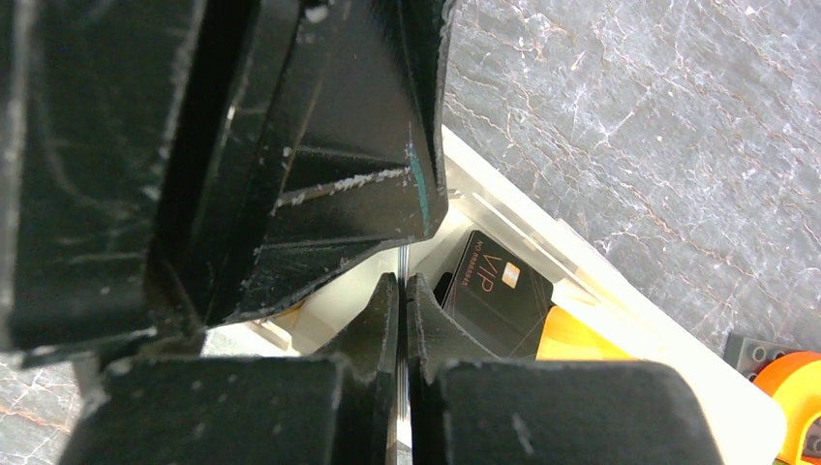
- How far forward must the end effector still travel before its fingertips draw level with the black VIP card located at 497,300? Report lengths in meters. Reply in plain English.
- Only counting the approach direction, the black VIP card located at 497,300 is forward of the fingertip plane by 0.014 meters.
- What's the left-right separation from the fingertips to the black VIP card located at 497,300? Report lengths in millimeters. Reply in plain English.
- Measured sideways from the fingers, the position of the black VIP card located at 497,300 is 41 millimeters right.
